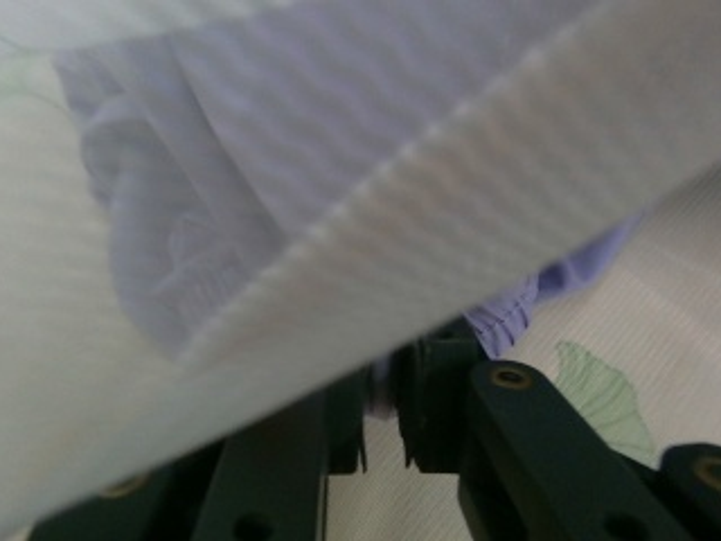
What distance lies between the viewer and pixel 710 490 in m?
0.06

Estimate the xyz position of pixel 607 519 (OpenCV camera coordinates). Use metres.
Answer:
(0.025, 0.025, 0.051)

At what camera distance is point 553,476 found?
0.06m

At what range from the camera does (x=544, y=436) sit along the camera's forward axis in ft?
0.20

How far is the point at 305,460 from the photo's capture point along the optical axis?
0.06 meters

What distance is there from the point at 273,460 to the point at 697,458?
0.161ft

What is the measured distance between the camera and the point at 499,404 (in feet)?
0.22

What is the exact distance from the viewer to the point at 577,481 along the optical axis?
0.06 m

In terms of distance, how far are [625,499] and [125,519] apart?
0.170ft

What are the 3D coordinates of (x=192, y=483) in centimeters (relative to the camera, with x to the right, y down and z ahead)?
(-2.1, 2.6, 5.8)

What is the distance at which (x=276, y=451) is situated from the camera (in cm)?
5.7

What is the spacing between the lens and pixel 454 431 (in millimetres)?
81

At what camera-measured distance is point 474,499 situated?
0.241 feet

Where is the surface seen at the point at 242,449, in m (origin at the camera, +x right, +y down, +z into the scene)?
(-0.014, 0.021, 0.056)

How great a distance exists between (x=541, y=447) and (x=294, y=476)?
0.03 metres
